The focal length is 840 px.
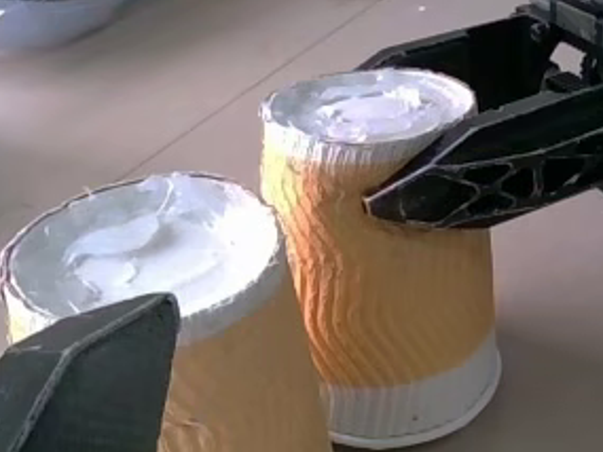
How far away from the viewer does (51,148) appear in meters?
0.390

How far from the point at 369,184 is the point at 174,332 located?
4.07 inches

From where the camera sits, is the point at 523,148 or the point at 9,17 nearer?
the point at 523,148

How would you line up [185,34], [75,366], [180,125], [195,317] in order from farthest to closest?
[185,34] > [180,125] > [195,317] > [75,366]

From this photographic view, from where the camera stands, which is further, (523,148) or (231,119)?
(231,119)

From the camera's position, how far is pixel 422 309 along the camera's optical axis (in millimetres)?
213

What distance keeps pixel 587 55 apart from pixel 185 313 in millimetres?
135

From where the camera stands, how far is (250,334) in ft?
0.559

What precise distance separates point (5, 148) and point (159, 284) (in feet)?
0.826

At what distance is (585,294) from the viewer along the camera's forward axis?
0.919ft

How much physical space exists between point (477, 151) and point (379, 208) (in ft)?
0.087

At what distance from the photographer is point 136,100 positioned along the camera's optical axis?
429 millimetres

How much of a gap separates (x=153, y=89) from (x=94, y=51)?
64 mm

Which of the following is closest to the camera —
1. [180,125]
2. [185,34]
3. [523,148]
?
[523,148]

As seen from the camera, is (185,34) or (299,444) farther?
(185,34)

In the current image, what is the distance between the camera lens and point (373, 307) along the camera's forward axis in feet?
0.698

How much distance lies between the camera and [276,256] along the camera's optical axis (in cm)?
17.3

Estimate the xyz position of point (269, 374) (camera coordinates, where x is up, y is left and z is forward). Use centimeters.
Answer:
(-3.2, 0.6, 17.8)

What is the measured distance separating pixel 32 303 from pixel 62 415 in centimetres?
9.5

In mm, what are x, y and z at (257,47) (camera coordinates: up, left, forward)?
(101, 24, 486)

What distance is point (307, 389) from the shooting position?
0.631 feet

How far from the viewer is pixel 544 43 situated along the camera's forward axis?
24.7 cm

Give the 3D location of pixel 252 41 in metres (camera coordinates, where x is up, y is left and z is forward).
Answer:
(0.106, 0.027, 0.493)
